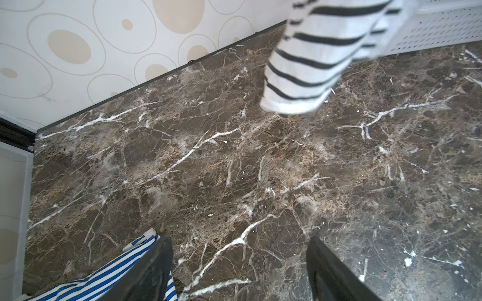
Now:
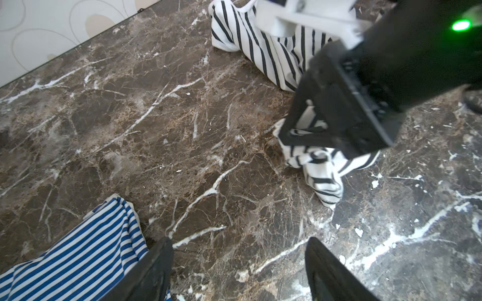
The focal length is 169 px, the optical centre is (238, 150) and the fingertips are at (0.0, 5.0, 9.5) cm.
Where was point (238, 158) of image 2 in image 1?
[267, 210]
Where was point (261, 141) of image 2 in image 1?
[290, 197]
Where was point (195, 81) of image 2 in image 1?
[233, 131]
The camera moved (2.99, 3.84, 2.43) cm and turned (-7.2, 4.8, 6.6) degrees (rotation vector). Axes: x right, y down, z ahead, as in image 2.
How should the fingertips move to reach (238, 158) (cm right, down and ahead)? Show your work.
In image 1: (267, 210)
Lens distortion: small, but non-square pixels can throw off triangulation
Depth by eye ≈ 24.3 cm
Right of the camera = (x - centre x) · depth / focal length = (238 - 238) · 24.3 / 169 = 0.0 cm
Down from the camera = (y - centre y) · depth / focal length = (158 - 150) · 24.3 / 169 = 1.2 cm
Offset = (right, down, depth) - fingertips = (0.0, 1.2, 24.3) - (0.0, 5.0, 9.5) = (0.0, -3.8, 14.8) cm
Is that point where the fingertips would close? no
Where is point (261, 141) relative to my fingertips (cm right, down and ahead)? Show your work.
In image 1: (290, 197)
Lens distortion: small, but non-square pixels can throw off triangulation
Depth by eye ≈ 24.8 cm
Right of the camera = (x - centre x) · depth / focal length = (261 - 238) · 24.8 / 169 = 3.4 cm
Down from the camera = (y - centre y) · depth / focal length = (141 - 150) · 24.8 / 169 = -1.3 cm
Offset = (right, down, depth) - fingertips = (3.4, -1.3, 24.8) - (0.0, 5.0, 9.5) = (3.4, -6.3, 15.3) cm
Is that point where the fingertips would close? no
